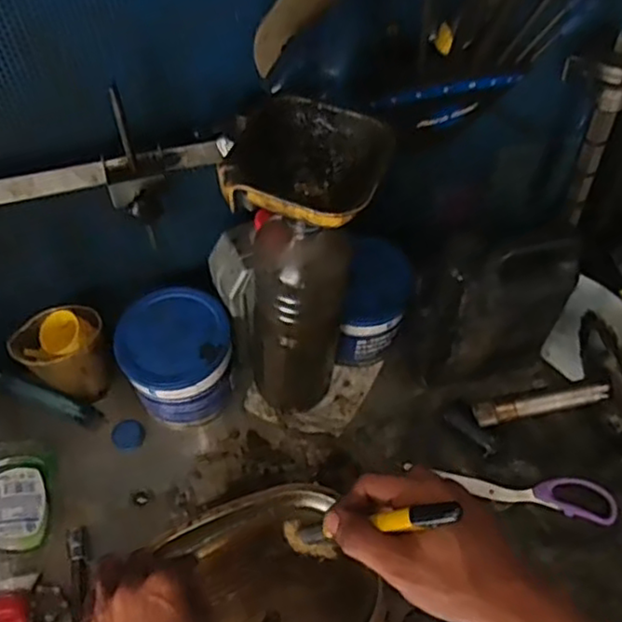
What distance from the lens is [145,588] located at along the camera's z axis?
1.547 ft

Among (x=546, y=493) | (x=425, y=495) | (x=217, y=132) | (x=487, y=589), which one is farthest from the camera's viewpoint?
(x=546, y=493)

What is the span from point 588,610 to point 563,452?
14.6 cm

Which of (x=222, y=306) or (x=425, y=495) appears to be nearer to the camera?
(x=425, y=495)

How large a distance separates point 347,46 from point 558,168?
0.362m

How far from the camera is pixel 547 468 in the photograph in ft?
2.100

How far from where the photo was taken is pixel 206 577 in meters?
0.565

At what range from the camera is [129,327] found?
60.1cm

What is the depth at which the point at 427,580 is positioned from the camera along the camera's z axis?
1.357ft

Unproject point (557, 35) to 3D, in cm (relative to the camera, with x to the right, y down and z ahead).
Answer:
(18.8, -21.0, 50.6)

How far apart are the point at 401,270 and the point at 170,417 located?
26.7 cm

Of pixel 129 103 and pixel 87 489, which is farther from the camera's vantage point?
pixel 87 489

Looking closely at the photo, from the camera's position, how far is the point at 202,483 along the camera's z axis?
2.049 feet

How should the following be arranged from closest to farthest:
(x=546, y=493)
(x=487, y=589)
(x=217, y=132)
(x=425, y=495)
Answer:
(x=487, y=589), (x=425, y=495), (x=217, y=132), (x=546, y=493)

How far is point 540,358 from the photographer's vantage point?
2.290 ft

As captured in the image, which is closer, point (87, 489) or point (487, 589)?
point (487, 589)

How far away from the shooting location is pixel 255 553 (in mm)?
576

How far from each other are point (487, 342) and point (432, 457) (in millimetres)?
122

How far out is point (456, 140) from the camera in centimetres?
61.6

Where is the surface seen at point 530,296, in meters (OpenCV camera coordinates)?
(0.185, -0.012, 0.560)

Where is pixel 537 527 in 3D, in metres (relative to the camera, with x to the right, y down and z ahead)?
(0.202, 0.193, 0.590)

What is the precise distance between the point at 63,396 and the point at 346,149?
393 millimetres
